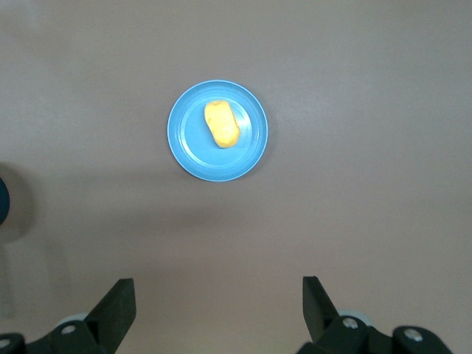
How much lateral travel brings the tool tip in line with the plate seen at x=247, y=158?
Right 3.4cm.
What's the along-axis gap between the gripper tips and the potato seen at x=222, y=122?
38.1cm.
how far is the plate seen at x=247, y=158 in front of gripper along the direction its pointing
41.7cm.
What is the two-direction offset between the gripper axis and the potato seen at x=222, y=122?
Left 1.4cm and up 11.9cm.
